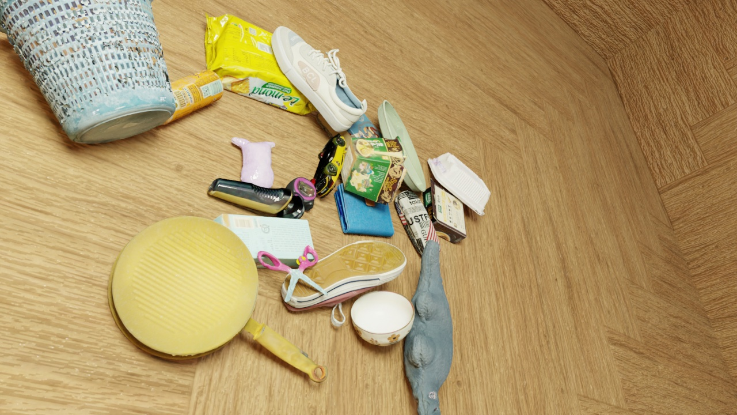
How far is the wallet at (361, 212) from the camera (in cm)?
110.0
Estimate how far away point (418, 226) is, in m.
1.155
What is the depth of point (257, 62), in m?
1.041
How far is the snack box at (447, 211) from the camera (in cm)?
126.9
